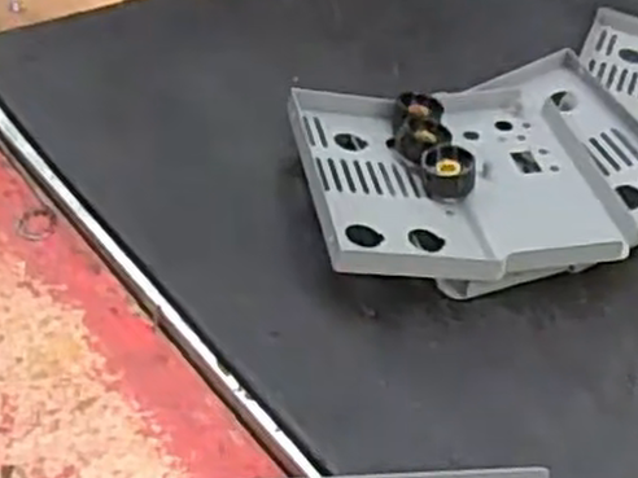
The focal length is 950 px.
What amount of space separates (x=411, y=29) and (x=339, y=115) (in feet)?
0.513

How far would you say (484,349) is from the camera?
479 millimetres

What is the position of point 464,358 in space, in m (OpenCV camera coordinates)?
(0.073, 0.059, 0.476)

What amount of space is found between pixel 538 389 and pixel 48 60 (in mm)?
379

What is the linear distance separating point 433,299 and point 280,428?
117 millimetres

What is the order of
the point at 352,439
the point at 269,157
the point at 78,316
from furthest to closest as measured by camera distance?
the point at 269,157 → the point at 78,316 → the point at 352,439

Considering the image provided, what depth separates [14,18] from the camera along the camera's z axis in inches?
26.35

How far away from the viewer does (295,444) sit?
44.2 cm

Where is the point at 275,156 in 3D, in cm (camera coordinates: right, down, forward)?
(-2.7, -5.2, 58.7)

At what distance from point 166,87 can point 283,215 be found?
0.441ft

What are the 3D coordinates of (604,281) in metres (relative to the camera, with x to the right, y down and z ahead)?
(0.159, 0.024, 0.522)

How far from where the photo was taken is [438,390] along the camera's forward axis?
0.463 meters

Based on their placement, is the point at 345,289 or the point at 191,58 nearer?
the point at 345,289

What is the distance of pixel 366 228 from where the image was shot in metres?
0.509

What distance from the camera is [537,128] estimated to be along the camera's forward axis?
0.601 metres

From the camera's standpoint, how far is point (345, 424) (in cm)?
44.8

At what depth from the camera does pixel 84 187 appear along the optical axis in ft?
1.777

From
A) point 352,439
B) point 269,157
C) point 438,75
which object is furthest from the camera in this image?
point 438,75

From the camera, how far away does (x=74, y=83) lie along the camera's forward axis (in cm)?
60.9

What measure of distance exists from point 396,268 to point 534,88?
0.208m

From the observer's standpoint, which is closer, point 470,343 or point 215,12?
point 470,343

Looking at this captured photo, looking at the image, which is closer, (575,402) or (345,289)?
(575,402)

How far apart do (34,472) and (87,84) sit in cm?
27.0
